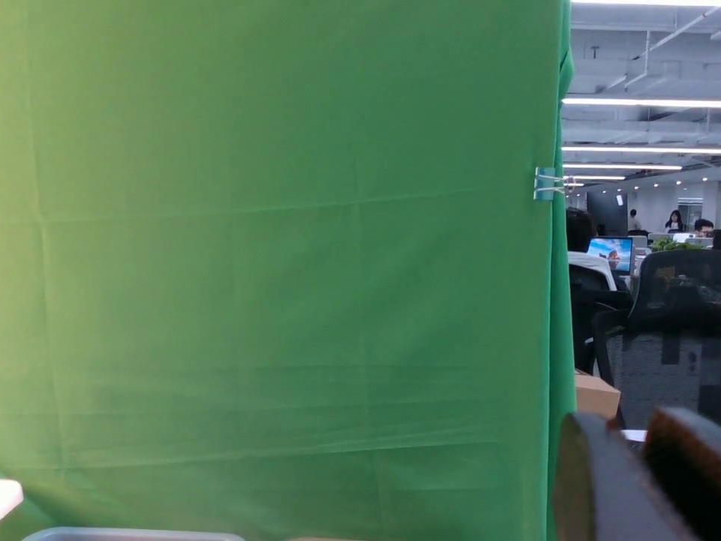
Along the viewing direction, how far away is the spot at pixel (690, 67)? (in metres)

Estimated at 5.18 m.

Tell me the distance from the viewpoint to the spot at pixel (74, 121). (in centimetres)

I'd estimate 64 cm.

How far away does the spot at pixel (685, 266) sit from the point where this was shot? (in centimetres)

About 152 cm.

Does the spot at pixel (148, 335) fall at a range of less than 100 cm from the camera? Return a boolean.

true

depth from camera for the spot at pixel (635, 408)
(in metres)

1.56 m.

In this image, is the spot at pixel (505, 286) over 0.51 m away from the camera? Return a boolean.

true

